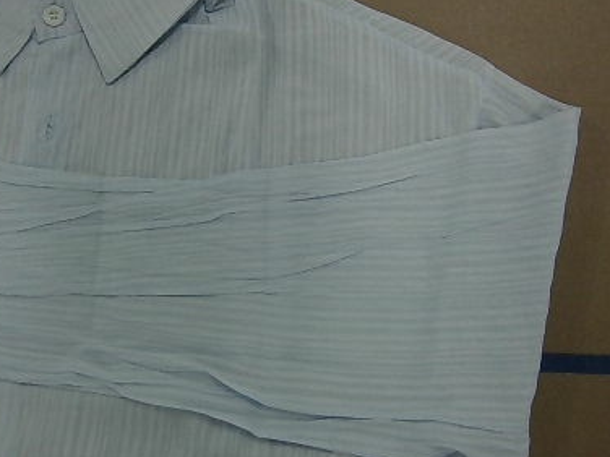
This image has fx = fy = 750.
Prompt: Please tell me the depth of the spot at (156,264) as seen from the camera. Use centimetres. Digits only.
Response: 40.2

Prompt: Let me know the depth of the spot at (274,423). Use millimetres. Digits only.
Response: 382

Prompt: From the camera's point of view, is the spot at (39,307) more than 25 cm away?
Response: yep

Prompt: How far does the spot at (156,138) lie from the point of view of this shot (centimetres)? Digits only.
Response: 41.6

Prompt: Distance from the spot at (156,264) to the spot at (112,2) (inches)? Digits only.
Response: 6.2

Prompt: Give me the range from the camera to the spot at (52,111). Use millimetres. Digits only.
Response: 419

